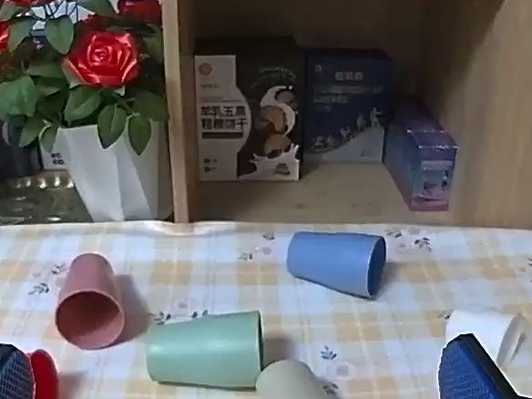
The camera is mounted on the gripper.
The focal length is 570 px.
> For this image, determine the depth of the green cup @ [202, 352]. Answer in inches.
About 19.5 inches.
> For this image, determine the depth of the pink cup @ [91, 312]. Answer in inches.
About 23.7 inches.
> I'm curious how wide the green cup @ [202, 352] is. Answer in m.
That'd be about 0.066 metres.
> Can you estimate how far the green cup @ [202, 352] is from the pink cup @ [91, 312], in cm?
Roughly 16.7 centimetres.
